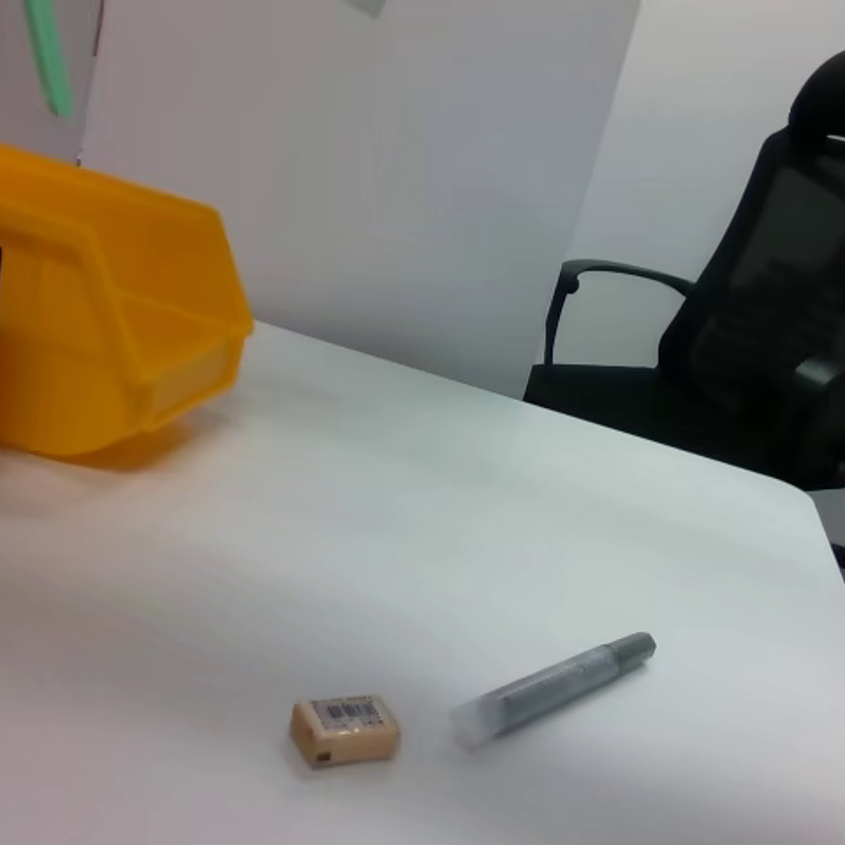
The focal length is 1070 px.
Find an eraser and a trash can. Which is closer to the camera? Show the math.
Eraser: pixel (349, 729), depth ≈ 35.3 cm
Trash can: pixel (101, 335), depth ≈ 49.0 cm
Compare the depths: 35.3 < 49.0
Closer to the camera: eraser
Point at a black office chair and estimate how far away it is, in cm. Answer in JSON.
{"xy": [787, 317], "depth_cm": 218.7}
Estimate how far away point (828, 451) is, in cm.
200.5
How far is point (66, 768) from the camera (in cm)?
32.7
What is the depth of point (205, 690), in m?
0.38
